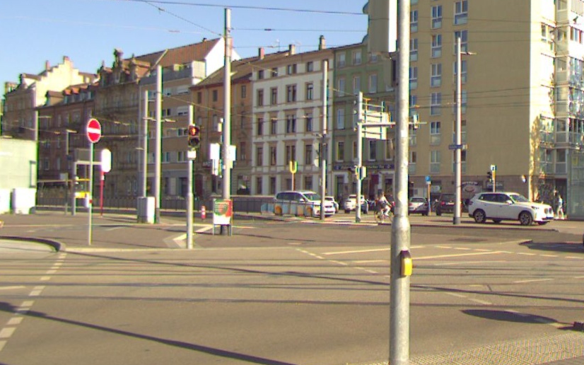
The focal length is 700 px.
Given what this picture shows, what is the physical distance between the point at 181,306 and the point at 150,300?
58 cm

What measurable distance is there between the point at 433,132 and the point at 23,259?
179 ft

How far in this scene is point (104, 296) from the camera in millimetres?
10289

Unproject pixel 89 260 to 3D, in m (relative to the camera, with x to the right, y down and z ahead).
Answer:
(-4.01, 1.52, 15.19)

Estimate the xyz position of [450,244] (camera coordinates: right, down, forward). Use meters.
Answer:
(4.34, 1.64, 18.71)

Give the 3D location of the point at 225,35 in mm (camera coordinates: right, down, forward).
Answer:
(-2234, -5026, 25585)

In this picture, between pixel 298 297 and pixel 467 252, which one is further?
pixel 467 252

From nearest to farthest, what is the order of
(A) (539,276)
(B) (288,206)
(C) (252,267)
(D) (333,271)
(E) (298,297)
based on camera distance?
1. (E) (298,297)
2. (A) (539,276)
3. (D) (333,271)
4. (C) (252,267)
5. (B) (288,206)

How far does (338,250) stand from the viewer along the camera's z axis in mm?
16959

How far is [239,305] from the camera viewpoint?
9.23 metres

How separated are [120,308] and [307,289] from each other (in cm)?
266

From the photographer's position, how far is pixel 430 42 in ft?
218

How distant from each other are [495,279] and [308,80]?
69242mm

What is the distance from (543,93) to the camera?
6028 centimetres

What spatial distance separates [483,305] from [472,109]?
5595 cm

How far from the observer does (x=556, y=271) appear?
12361 millimetres

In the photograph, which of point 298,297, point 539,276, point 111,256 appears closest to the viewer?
point 298,297

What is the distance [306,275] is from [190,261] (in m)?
3.55

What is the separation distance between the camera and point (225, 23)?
2558cm

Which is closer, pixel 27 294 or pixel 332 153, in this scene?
pixel 27 294

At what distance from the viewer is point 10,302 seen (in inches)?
381

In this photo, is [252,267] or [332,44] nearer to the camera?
[252,267]

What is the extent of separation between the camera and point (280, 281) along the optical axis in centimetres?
1152
